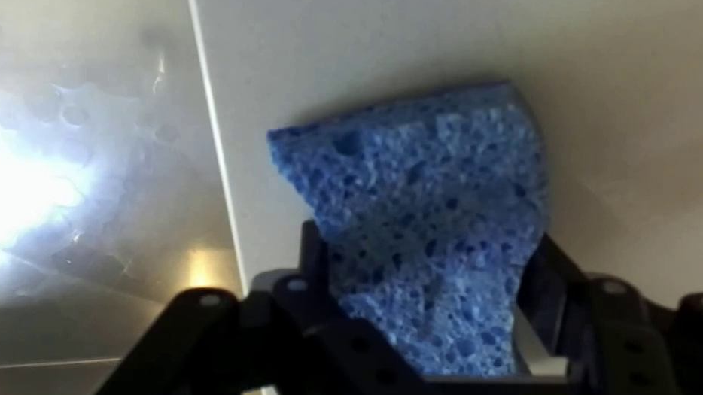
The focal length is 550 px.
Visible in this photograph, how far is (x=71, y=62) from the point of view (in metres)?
0.299

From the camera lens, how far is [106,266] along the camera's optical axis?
1.193 feet

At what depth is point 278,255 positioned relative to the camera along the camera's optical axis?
16.4 centimetres

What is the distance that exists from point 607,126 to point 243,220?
102 mm

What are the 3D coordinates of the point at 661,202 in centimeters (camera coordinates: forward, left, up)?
(16.3, -8.8, -0.1)

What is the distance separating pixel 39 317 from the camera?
1.247 ft

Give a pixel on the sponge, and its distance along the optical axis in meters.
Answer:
(435,203), 0.140 meters

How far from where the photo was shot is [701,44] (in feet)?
0.468

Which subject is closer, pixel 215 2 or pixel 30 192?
pixel 215 2

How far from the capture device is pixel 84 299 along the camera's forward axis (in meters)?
0.375

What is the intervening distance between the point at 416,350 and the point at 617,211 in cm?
7.0

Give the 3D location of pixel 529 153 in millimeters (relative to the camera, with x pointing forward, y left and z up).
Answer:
(131, -41, 10)

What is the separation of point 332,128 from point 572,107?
0.210 ft

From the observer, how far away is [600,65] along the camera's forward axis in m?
0.143

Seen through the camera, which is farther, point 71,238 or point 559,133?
point 71,238

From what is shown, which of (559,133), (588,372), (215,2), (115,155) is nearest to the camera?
(588,372)

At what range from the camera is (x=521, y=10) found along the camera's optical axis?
0.442 feet

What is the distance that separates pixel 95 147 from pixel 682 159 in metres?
0.297
